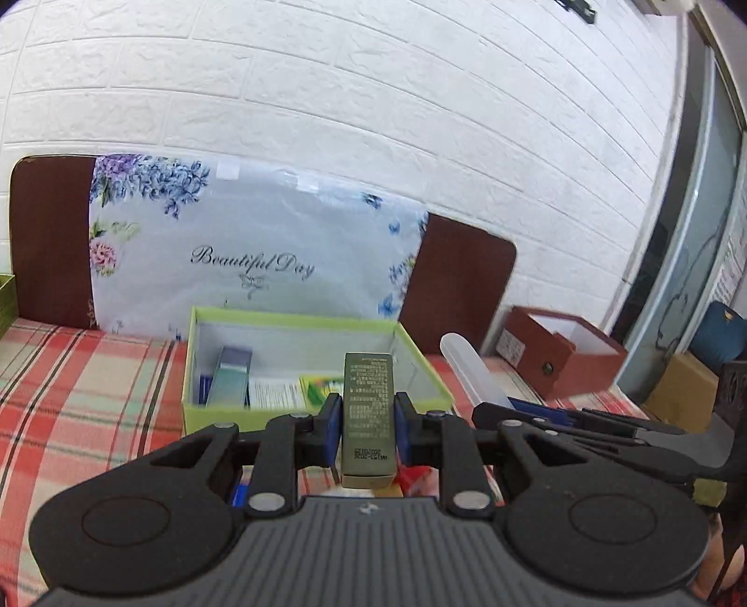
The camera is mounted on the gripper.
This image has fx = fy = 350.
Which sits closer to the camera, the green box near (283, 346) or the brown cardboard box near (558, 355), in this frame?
The green box
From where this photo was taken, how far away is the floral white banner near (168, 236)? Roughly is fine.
39 centimetres
